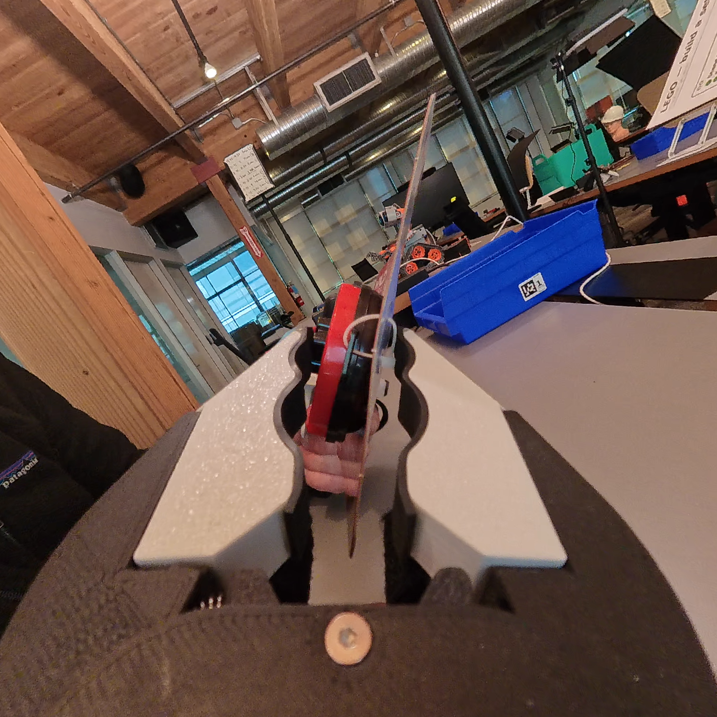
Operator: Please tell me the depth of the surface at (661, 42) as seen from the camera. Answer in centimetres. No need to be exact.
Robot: 157 centimetres.
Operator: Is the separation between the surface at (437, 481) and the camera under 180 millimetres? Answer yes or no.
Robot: Yes.
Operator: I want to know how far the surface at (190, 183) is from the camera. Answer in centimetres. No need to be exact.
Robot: 482 centimetres.
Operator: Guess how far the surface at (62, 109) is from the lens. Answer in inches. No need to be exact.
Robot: 136 inches.
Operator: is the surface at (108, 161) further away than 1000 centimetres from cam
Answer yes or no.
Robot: No.
